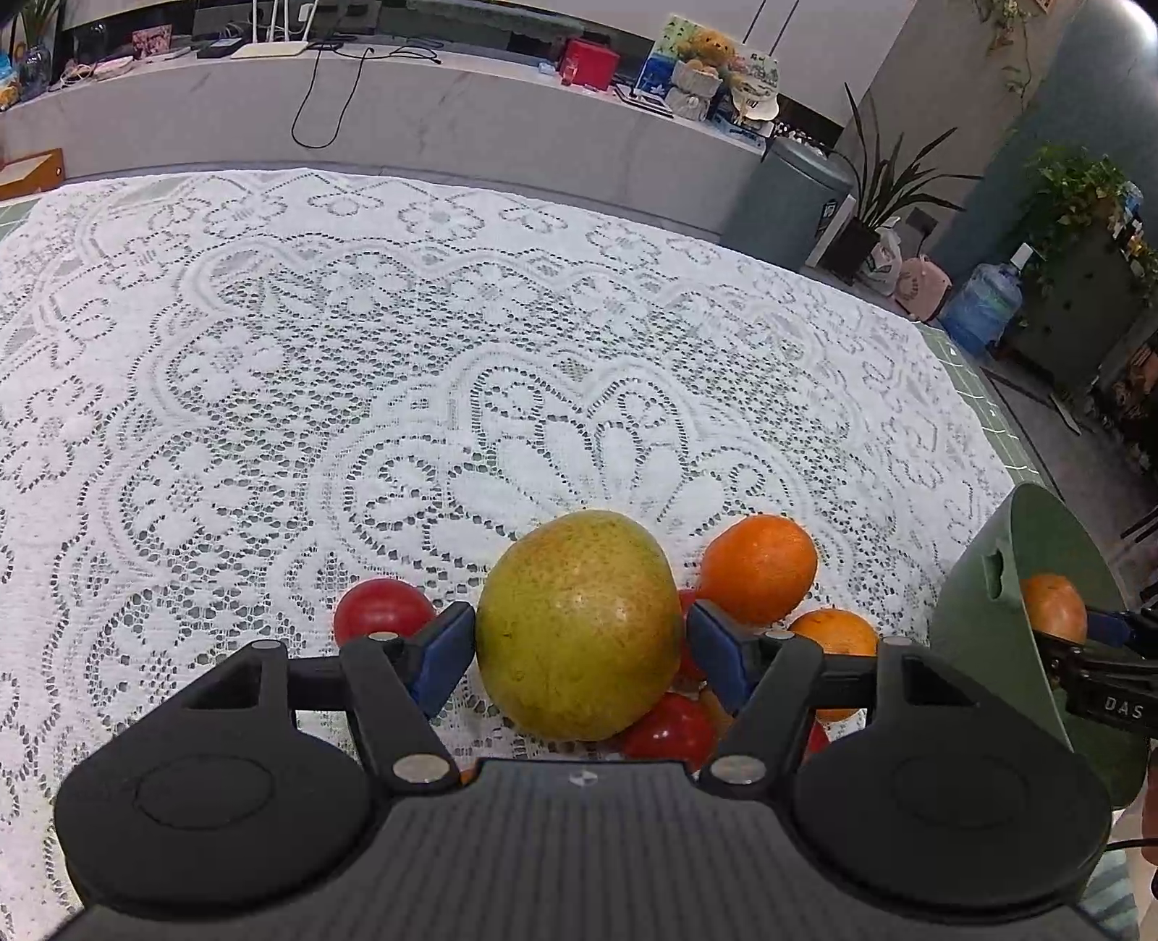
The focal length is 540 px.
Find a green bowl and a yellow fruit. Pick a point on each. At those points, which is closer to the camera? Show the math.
Green bowl: at (978, 628), depth ≈ 18.2 cm
Yellow fruit: at (577, 625), depth ≈ 12.6 cm
Comparison: 12.6 < 18.2
Answer: yellow fruit
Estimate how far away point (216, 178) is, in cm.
29.6
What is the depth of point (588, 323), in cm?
30.4
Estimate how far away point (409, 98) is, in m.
1.033
